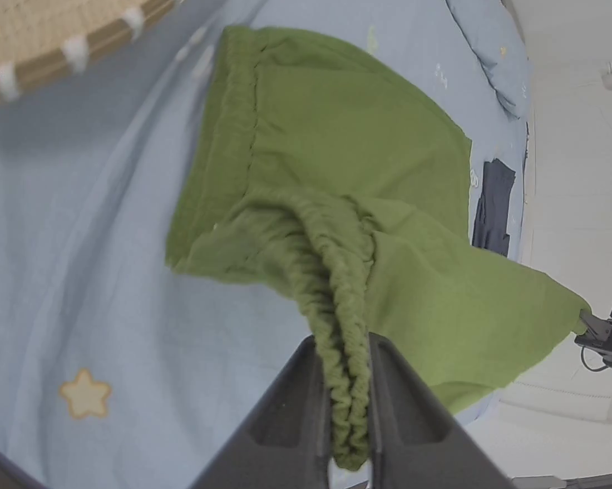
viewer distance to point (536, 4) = 0.900 m
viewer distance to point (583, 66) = 0.763 m
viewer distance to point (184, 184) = 0.187 m
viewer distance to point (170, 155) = 0.181 m
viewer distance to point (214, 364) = 0.220 m
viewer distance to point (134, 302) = 0.180 m
